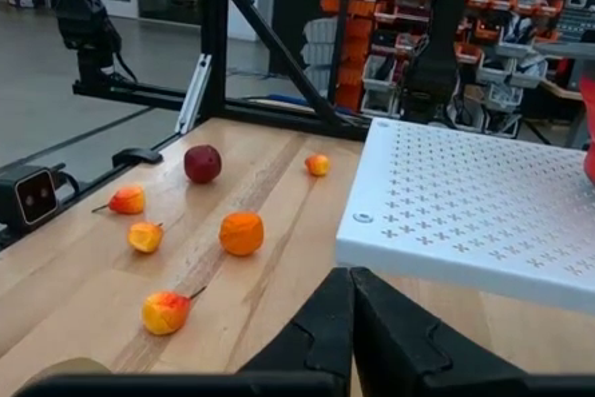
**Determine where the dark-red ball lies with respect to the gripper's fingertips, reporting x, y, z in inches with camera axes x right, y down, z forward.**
-5.3, -3.0, 16.4

